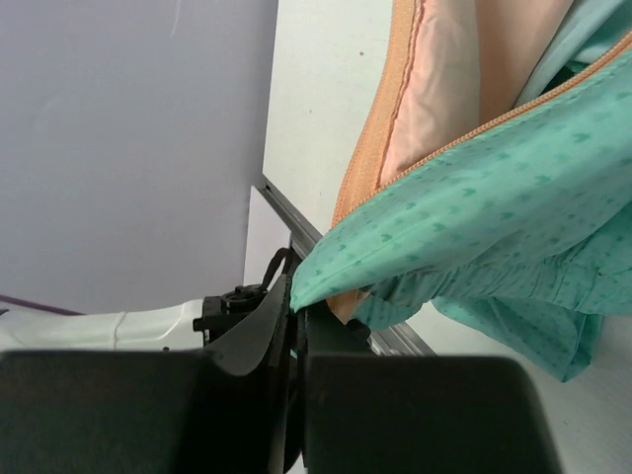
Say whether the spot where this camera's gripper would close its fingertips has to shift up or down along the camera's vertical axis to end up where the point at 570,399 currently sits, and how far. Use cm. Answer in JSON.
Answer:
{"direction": "down", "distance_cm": 7.2}

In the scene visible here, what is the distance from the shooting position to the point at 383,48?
0.348 metres

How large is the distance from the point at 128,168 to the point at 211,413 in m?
0.649

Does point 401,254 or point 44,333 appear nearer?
point 401,254

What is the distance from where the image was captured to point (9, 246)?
58.0 cm

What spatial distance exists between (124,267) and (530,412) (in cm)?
73.5

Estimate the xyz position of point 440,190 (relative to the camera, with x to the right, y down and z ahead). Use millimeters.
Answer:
(37, -16, 115)

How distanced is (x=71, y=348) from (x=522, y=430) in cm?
43.2

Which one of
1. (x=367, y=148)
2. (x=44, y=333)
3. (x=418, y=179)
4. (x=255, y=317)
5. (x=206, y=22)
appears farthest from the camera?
(x=206, y=22)

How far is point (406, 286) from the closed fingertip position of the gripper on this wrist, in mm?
42

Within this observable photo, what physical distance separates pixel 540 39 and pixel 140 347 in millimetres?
404

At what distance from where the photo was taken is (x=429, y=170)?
0.123 meters

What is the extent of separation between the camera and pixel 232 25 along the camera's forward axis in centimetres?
57.4

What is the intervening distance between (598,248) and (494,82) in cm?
9.4

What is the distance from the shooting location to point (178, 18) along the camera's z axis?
0.542 m

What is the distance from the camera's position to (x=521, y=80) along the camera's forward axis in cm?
18.8

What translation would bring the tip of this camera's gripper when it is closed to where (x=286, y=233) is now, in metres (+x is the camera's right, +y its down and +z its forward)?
(-0.037, -0.031, 0.426)

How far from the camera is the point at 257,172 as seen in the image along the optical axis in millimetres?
696

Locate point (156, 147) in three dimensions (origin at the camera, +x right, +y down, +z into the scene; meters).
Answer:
(-0.253, -0.151, 0.609)

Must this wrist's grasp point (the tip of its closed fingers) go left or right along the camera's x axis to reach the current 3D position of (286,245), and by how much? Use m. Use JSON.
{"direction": "left", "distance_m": 0.037}

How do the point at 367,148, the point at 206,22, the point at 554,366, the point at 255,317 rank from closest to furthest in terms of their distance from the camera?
1. the point at 255,317
2. the point at 367,148
3. the point at 554,366
4. the point at 206,22

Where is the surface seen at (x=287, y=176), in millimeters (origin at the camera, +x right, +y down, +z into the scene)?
(-42, -98, 569)

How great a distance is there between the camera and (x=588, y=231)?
0.555 ft

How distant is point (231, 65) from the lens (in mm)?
599

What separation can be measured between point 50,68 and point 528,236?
611 mm

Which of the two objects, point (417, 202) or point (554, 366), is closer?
point (417, 202)

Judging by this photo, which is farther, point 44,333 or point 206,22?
point 206,22
